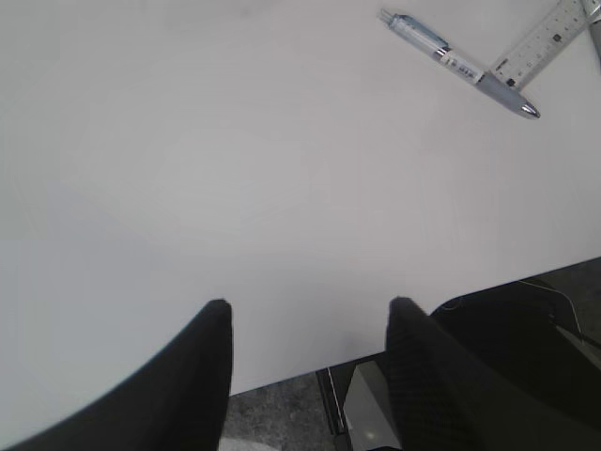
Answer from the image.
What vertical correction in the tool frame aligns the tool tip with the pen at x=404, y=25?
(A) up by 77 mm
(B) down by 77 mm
(A) up by 77 mm

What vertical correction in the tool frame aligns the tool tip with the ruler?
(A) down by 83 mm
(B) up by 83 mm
(B) up by 83 mm

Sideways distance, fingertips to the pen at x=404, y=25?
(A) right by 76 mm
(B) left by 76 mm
(A) right by 76 mm

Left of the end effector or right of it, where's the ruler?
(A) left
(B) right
(B) right

